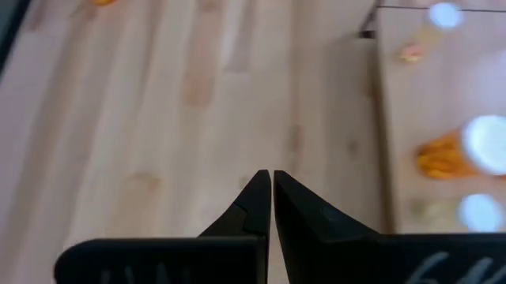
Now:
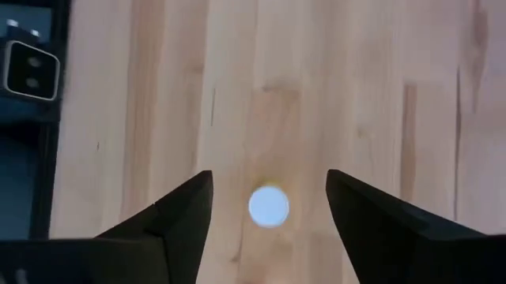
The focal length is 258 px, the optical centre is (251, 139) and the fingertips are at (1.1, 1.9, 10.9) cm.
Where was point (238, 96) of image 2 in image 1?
[113, 180]
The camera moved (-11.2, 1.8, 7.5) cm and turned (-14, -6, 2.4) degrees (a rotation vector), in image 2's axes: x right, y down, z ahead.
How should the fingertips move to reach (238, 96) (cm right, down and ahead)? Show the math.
Match in image 1: (113, 180)
Lens distortion: small
Corrected for the turn = (113, 180) rotated by (14, 6, -2.4) degrees = (148, 121)
Disparity in x = 148 - 238 = -90 px
Pixels from centre = 148 - 251 = -103 px
Depth = (focal length × move right - pixels from centre × move ahead) / disparity = (258 × (-11.2) - (-103) × 7.5) / (-90) = (-2889.6 - (-772.5)) / (-90) = -2117.1 / (-90) = 23.5 cm
Right of the camera = (x - centre x) × depth / focal length = (238 - 251) × 23.5 / 258 = -1.2 cm
Down from the camera = (y - centre y) × depth / focal length = (96 - 139) × 23.5 / 258 = -3.9 cm
Offset = (right, down, depth) - fingertips = (-1.2, -3.9, 23.5) - (1.1, 1.9, 10.9) = (-2.3, -5.8, 12.6) cm
Is that point where the fingertips would close? no
